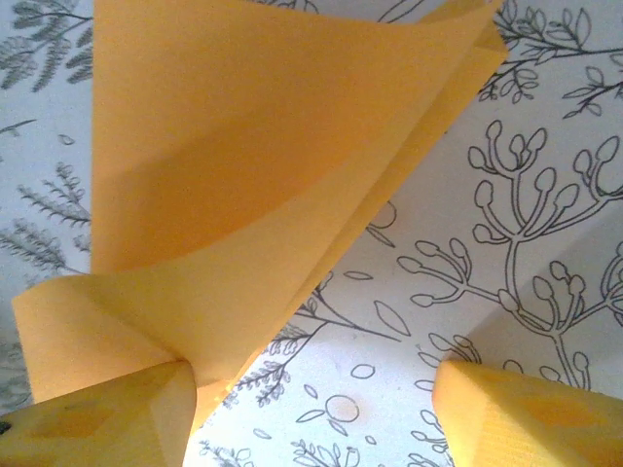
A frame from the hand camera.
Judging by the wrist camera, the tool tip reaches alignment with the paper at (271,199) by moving up.
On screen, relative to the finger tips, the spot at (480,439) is lower.
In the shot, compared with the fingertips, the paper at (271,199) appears higher.
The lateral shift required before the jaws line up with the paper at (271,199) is 10 millimetres to the left.
